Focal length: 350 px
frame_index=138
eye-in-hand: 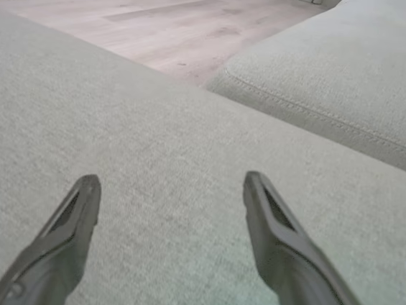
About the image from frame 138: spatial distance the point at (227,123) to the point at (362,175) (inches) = 3.7
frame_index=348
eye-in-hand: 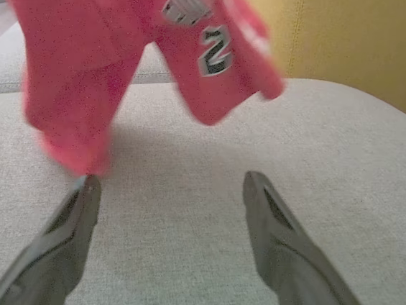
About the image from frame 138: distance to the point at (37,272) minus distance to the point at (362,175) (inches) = -6.7
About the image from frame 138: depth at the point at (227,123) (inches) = 10.1
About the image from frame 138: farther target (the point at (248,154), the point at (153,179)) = point at (248,154)
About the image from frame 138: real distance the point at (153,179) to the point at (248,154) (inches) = 2.8
